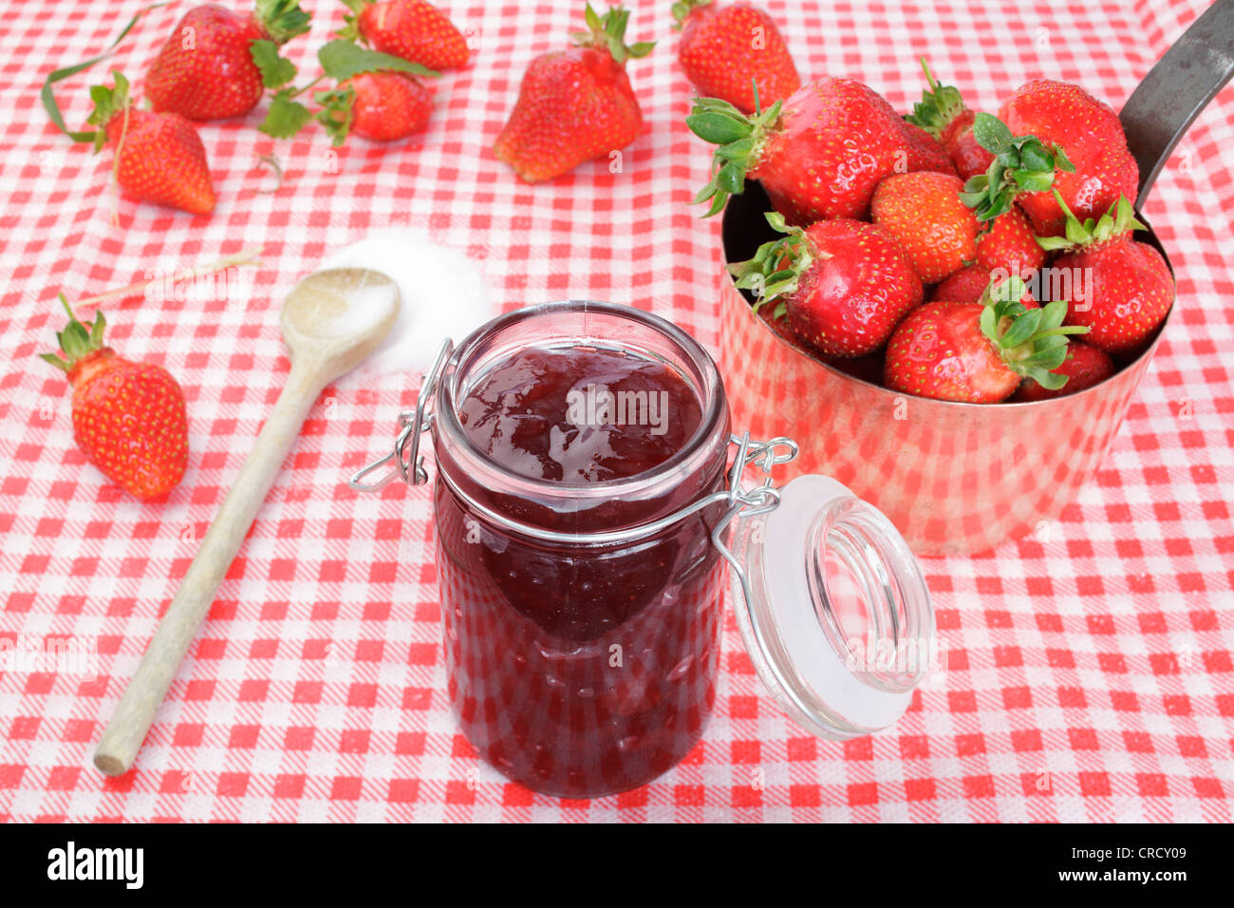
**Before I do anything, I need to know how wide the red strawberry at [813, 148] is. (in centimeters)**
3.7

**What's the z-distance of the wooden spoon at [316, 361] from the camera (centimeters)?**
51.3

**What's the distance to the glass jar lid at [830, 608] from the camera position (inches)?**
15.3

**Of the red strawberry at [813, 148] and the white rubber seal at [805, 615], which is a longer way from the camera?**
red strawberry

